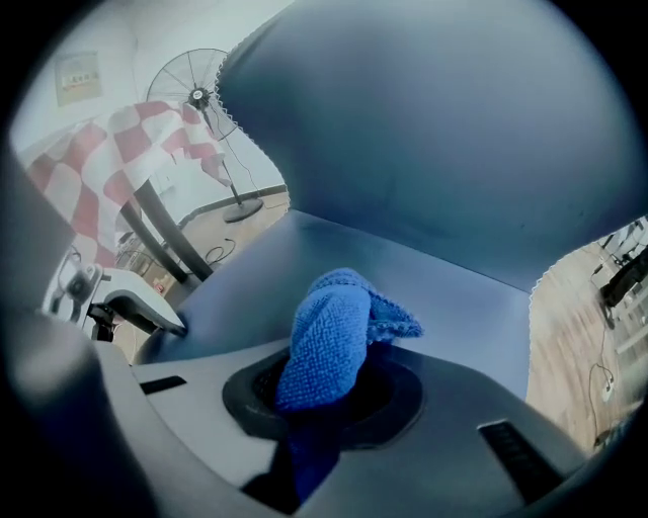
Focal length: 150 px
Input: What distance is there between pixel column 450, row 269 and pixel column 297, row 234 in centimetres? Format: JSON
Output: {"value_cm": 20.5}
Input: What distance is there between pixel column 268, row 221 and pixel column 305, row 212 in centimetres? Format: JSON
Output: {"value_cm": 104.6}
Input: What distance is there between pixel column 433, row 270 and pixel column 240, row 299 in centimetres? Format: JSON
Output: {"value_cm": 22.3}
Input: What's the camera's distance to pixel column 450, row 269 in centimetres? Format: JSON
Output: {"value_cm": 14.7}
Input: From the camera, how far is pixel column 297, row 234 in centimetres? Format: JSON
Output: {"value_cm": 21.9}
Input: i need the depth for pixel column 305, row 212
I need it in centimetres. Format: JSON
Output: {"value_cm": 25.0}
